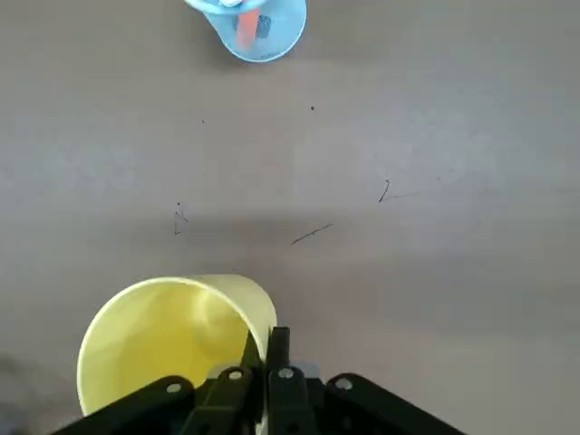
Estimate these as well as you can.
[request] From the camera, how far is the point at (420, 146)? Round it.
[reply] Close to 0.30 m.
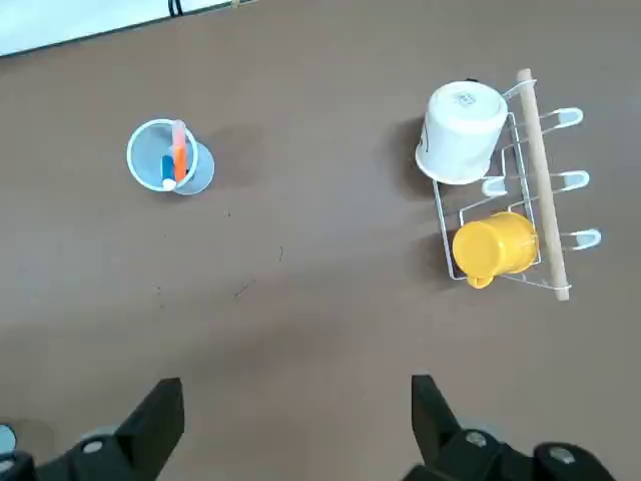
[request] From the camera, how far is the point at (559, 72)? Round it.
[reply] Close to 0.56 m.
